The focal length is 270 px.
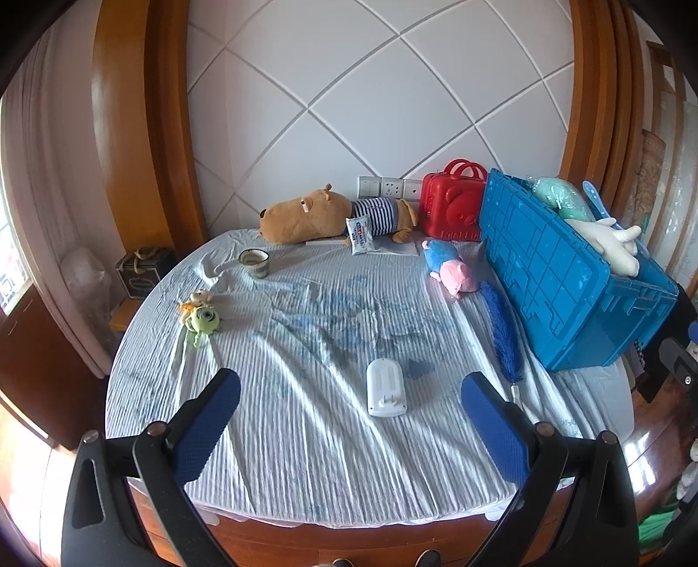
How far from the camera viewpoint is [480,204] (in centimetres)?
79.5

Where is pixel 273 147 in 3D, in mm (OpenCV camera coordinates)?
(-267, -532, 831)

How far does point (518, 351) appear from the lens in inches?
20.06

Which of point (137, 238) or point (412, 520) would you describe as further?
point (137, 238)

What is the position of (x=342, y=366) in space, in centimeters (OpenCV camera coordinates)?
(-1.1, 13.8, 51.1)

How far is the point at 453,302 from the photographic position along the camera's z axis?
0.661m

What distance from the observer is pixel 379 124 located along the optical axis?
0.790 meters

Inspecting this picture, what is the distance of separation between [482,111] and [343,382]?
1.006 meters

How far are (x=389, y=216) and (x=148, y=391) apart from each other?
2.684 feet

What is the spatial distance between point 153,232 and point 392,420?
1067 mm

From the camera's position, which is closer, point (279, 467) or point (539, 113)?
point (279, 467)

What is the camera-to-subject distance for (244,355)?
52.0 cm

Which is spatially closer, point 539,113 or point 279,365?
point 279,365

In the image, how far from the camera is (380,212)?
2.688ft

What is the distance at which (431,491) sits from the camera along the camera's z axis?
0.320 m

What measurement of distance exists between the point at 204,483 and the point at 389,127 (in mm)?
1081

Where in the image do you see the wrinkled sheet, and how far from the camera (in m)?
(306, 436), 0.397 m

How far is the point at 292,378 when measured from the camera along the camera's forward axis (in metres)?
0.485
